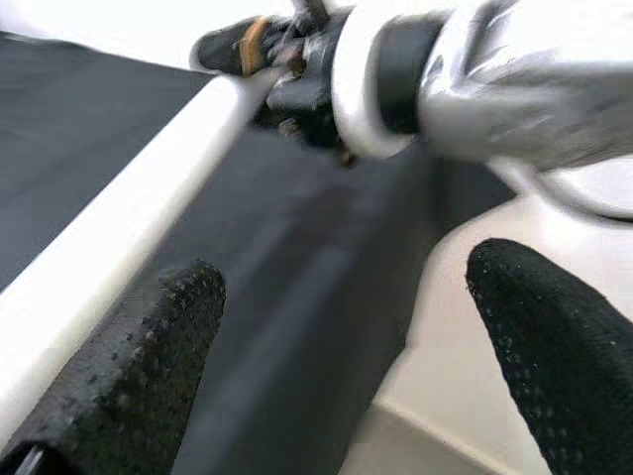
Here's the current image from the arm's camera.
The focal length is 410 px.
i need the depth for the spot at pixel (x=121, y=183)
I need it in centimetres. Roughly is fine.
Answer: About 18 cm.
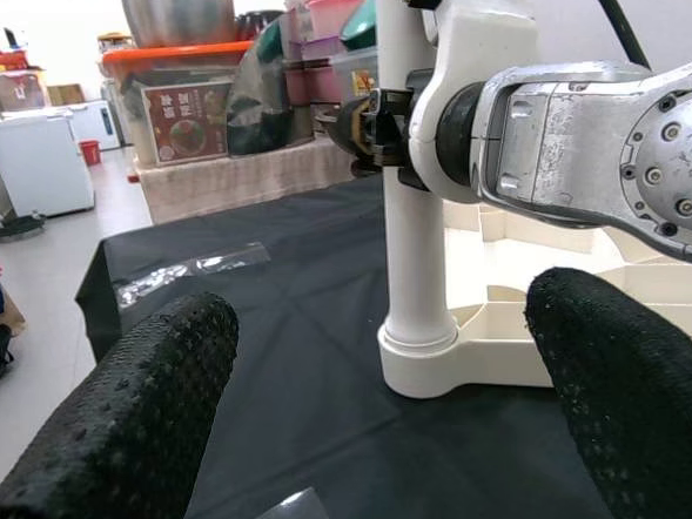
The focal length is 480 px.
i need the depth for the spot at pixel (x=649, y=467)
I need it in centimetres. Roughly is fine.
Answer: About 7 cm.
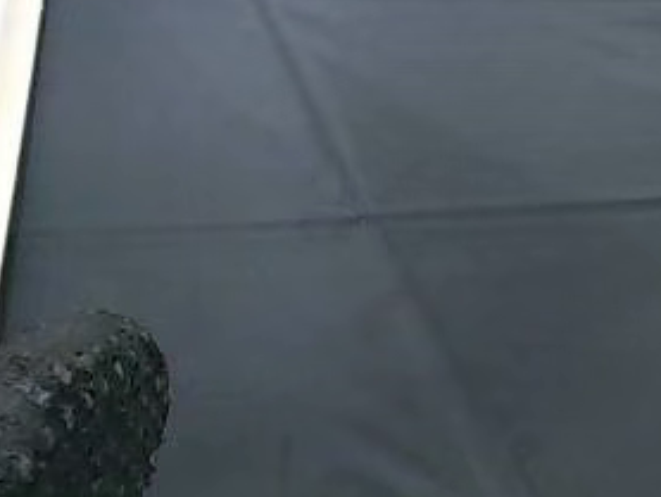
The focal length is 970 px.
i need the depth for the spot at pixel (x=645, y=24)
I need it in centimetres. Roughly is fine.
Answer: About 52 cm.
